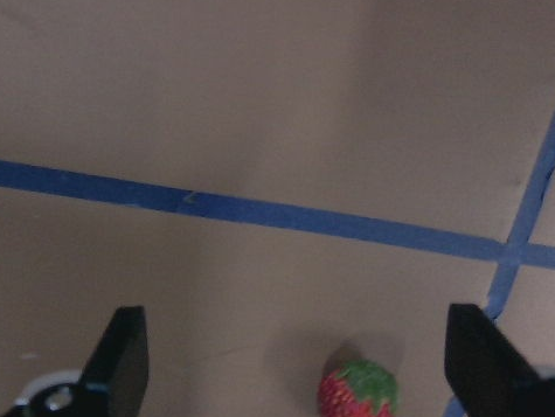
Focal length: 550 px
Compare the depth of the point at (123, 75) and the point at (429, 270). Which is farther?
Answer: the point at (429, 270)
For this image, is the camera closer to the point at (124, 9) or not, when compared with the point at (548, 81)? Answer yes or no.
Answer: yes
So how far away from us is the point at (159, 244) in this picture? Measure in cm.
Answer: ~20.7cm
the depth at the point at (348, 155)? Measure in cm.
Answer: ~20.8cm
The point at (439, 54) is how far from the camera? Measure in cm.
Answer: ~20.1cm
